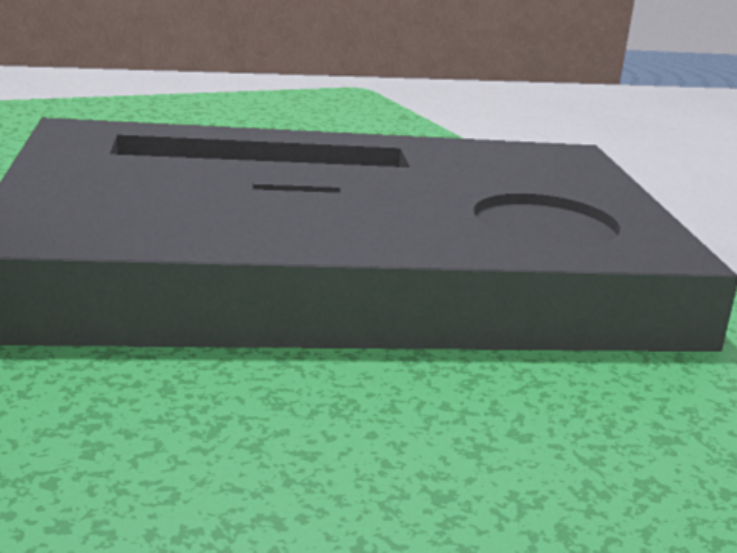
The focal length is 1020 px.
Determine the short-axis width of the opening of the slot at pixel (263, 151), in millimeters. approx. 24 mm
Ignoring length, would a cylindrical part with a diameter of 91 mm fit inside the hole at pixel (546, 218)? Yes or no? no
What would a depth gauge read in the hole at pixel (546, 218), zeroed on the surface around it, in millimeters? approx. 4 mm
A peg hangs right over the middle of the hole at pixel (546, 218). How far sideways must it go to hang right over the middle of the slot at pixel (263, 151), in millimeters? approx. 108 mm
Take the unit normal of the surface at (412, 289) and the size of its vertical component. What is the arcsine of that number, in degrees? approx. 0°
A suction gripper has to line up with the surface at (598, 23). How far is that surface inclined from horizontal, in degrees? approx. 90°
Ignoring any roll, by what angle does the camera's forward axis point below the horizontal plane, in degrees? approx. 24°
